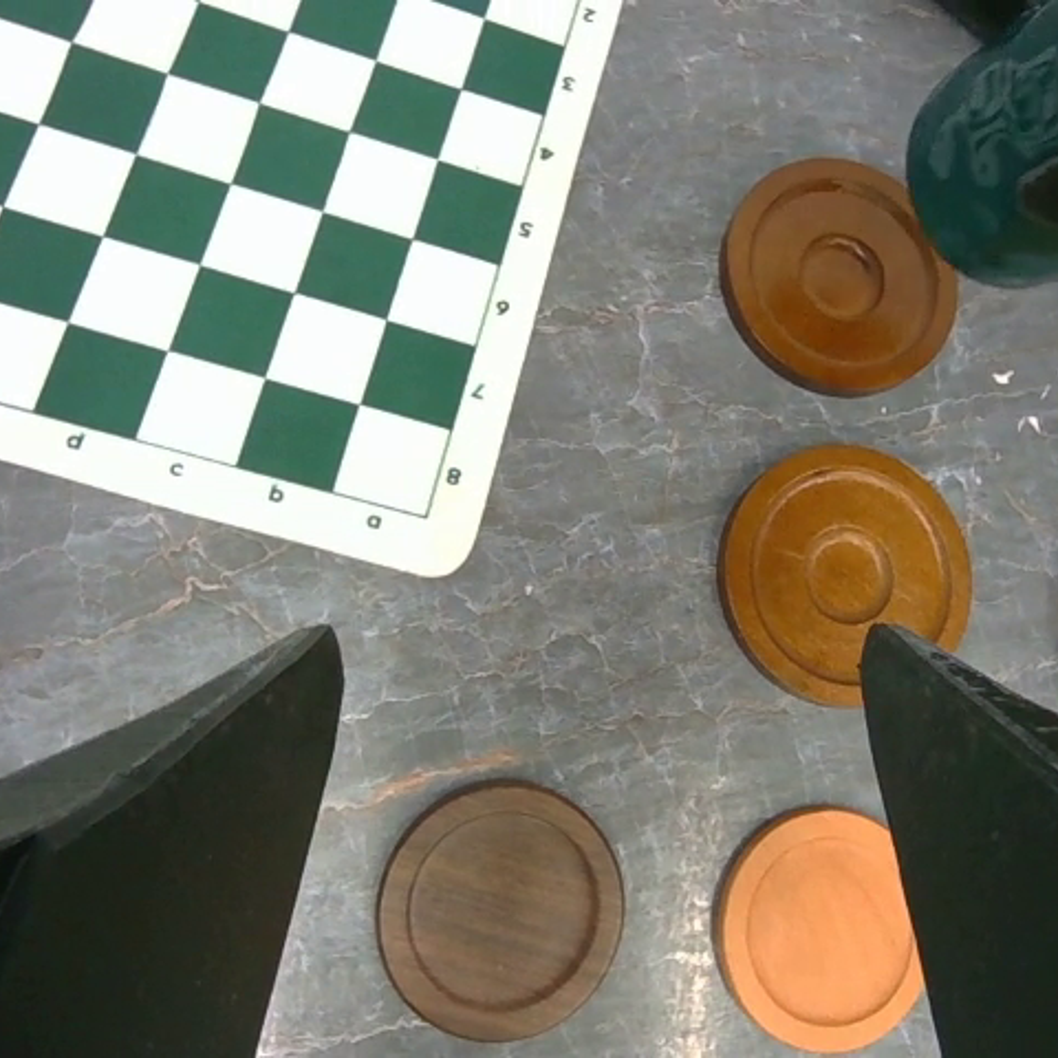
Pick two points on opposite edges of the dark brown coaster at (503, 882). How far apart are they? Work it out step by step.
Physical size ≈ 8.7 cm
Edge pixels: (380, 912), (622, 912)
Size in the image = 622 - 380 = 242 px
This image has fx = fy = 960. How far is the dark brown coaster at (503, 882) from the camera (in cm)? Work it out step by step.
Distance from the camera = focal length · physical size / size in the image = 960 · 8.7 / 242 = 34.5 cm
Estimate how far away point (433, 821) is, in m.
0.345
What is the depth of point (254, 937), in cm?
11.2
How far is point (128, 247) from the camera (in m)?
0.365
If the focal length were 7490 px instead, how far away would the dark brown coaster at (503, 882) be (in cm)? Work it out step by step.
Distance from the camera = focal length · physical size / size in the image = 7490 · 8.7 / 242 = 269.3 cm
